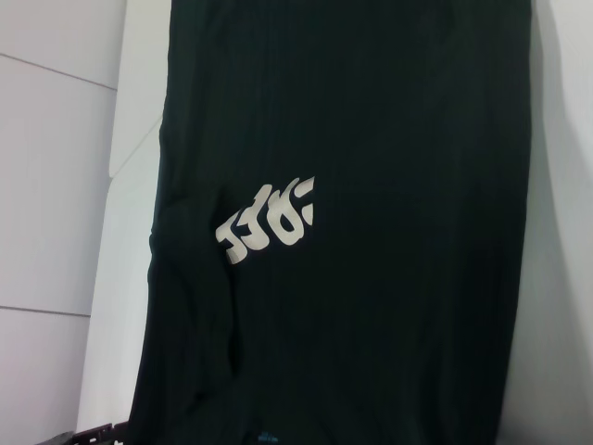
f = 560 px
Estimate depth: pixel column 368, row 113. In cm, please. It's 32.4 centimeters away.
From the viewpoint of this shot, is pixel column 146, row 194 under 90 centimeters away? Yes.
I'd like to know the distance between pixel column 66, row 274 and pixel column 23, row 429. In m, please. I get 0.233 meters.
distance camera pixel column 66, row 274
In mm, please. Roughly 900 millimeters.
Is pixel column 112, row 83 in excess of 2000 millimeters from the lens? No.
